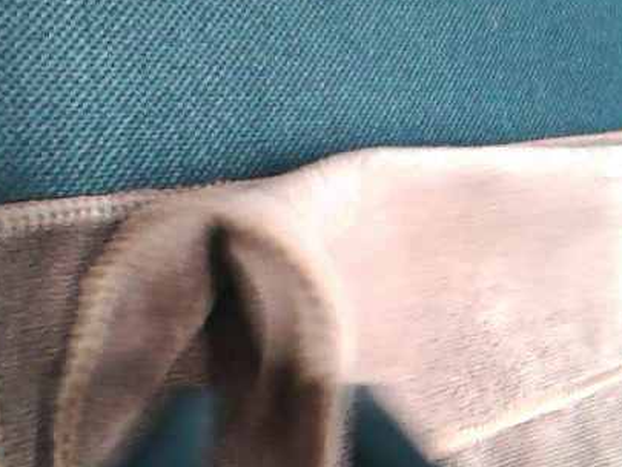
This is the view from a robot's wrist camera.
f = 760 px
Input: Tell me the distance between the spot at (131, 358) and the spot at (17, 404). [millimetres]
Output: Approx. 23 millimetres.
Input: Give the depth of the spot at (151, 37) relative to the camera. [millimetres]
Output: Approx. 172 millimetres.
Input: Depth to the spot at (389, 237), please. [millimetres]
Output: Approx. 194 millimetres.
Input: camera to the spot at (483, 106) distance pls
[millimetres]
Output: Approx. 234 millimetres.
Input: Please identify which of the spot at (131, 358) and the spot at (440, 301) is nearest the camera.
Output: The spot at (131, 358).
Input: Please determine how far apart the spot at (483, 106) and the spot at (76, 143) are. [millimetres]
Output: Approx. 128 millimetres.
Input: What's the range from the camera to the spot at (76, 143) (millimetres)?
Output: Approx. 159 millimetres.
